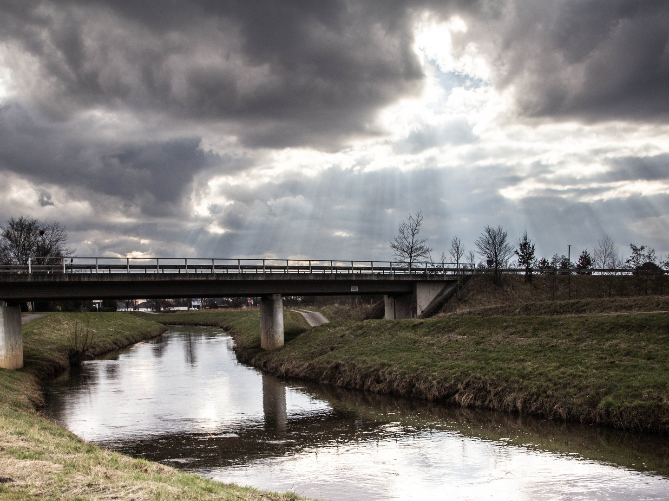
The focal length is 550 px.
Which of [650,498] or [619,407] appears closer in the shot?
[650,498]

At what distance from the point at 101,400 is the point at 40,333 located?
2894cm

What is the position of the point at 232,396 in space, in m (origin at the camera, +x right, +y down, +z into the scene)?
(-5.85, 8.38, 31.11)

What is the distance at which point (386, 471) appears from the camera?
55.2 feet

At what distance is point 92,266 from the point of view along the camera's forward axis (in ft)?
134

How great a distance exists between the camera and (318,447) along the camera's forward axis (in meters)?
19.8

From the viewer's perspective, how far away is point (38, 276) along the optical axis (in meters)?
38.9

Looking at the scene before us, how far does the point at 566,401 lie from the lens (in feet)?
76.0

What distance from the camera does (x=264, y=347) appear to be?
50360 millimetres

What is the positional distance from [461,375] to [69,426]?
18.9 m

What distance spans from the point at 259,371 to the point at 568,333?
23.0 meters

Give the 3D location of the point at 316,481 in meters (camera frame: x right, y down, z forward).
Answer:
(-0.52, 6.70, 15.76)

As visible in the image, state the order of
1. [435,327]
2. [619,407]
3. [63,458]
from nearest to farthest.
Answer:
[63,458]
[619,407]
[435,327]

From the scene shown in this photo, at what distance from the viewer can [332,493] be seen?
48.1ft

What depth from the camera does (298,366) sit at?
40.1m

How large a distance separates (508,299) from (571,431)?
40928mm

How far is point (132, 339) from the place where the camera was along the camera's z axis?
73414 mm

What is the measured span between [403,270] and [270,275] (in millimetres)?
16431

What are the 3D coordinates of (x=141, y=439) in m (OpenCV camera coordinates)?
(-7.55, 7.41, 21.07)

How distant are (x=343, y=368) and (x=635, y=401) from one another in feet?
61.2

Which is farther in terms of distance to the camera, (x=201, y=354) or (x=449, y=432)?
(x=201, y=354)

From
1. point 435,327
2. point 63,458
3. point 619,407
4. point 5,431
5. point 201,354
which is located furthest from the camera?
point 201,354

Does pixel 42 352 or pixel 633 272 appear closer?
pixel 42 352
